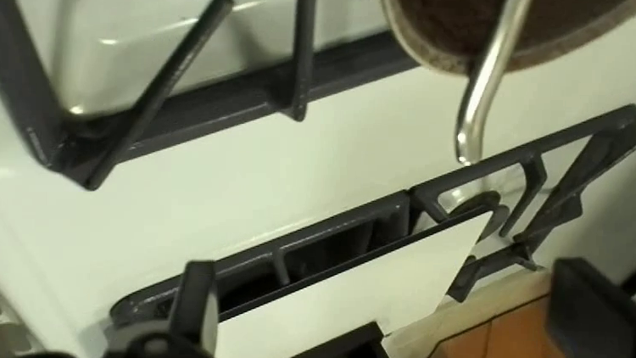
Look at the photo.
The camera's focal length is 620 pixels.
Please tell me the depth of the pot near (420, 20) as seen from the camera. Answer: About 207 mm
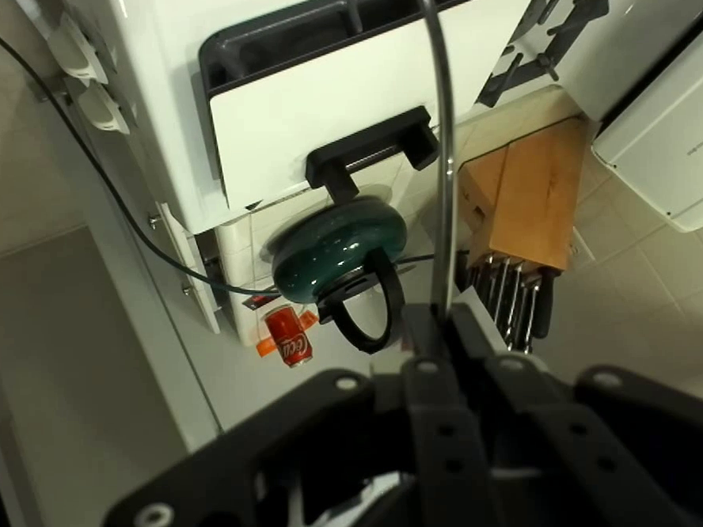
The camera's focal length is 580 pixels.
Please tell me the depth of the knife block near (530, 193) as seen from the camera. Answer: About 919 mm
